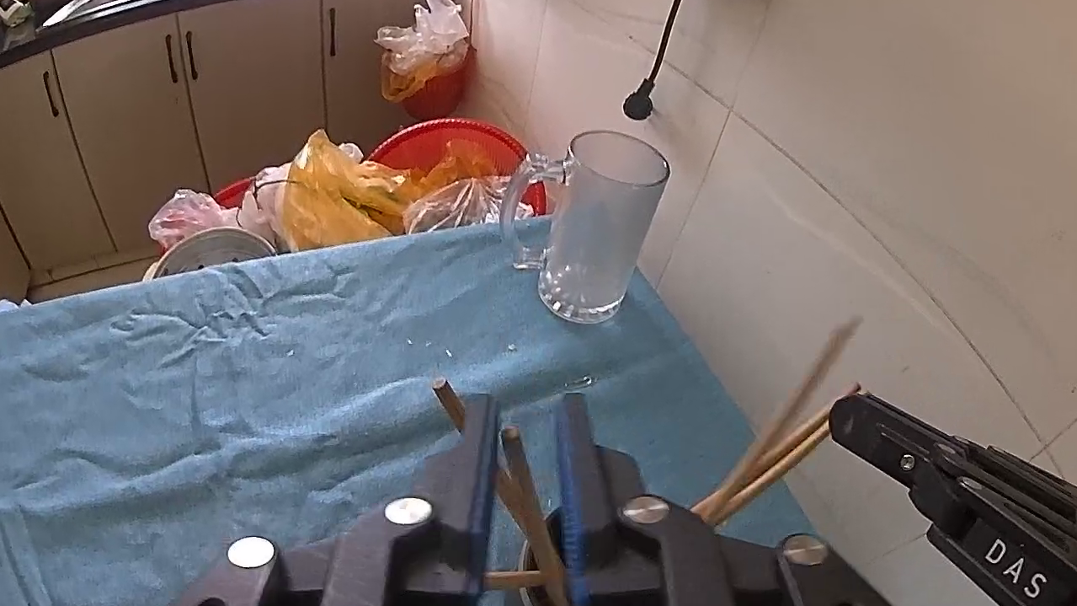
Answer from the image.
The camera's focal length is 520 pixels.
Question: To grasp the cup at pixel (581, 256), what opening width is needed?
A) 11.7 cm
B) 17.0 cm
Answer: A) 11.7 cm

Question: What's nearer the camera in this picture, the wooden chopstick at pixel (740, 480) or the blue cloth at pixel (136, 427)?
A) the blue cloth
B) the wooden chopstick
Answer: B) the wooden chopstick

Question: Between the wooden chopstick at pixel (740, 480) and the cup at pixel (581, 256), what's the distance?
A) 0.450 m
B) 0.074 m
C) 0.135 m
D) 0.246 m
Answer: D) 0.246 m

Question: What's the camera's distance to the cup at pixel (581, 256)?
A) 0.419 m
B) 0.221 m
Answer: A) 0.419 m

